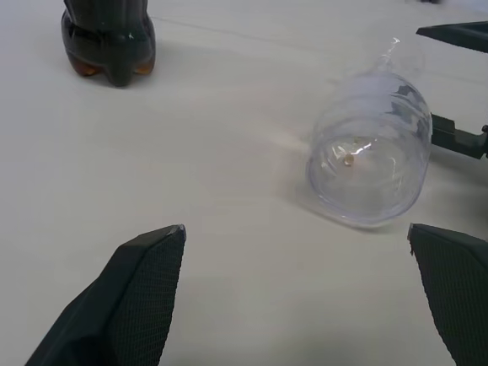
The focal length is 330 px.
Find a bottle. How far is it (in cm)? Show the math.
Position in the image: (107, 34)
Edge pixels: (64, 43), (154, 43)
Size in pixels = 154 − 64 = 90 px
Physical size ≈ 5.4 cm
Distance = focal length × physical size ÷ size in pixels = 330 × 5.4 ÷ 90 = 19.8 cm
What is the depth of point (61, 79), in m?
0.218
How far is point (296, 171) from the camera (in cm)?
21.3
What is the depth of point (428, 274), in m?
0.092
